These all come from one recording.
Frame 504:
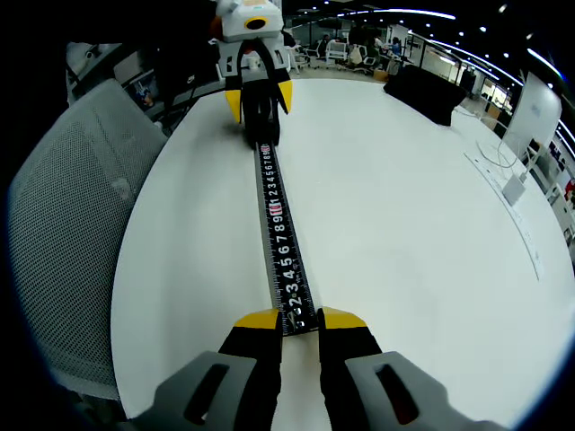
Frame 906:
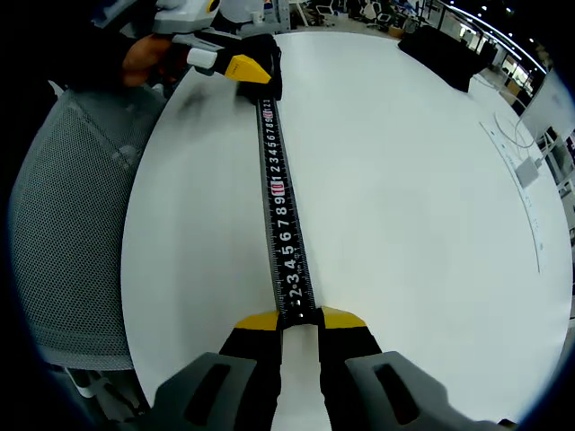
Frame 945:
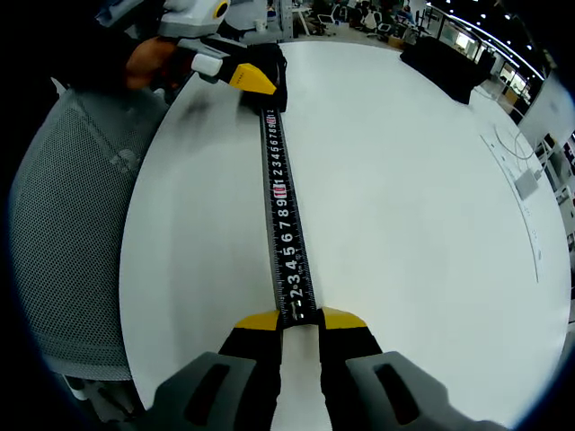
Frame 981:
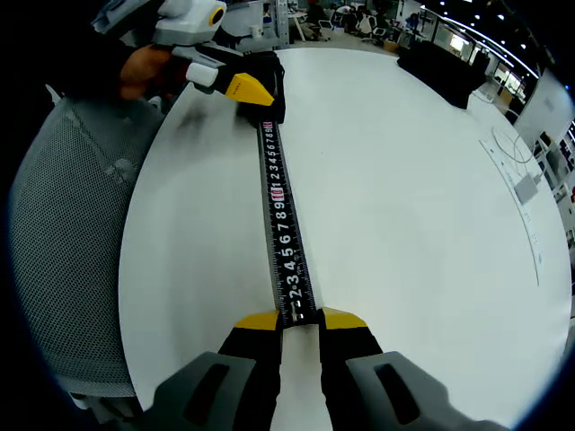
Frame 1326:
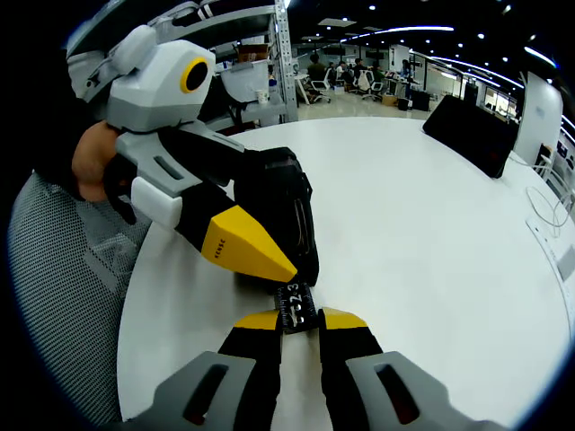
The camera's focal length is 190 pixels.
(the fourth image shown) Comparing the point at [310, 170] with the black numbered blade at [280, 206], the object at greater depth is the point at [310, 170].
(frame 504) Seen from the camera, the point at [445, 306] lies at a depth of 0.12 m.
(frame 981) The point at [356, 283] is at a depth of 0.13 m.
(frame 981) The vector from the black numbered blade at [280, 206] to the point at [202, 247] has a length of 0.08 m.
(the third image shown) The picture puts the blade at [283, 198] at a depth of 0.15 m.
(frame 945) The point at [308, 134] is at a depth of 0.19 m.
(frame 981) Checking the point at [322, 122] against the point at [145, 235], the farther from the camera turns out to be the point at [322, 122].
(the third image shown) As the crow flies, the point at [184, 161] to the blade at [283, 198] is 0.14 m.
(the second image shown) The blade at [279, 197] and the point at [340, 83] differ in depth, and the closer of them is the blade at [279, 197].
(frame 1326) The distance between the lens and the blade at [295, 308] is 0.11 m.
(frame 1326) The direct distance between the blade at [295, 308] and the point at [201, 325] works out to 0.08 m.
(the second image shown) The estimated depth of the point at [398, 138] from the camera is 0.17 m.
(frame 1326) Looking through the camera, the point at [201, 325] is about 0.12 m away.
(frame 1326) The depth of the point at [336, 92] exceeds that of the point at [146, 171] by 3.99 m.
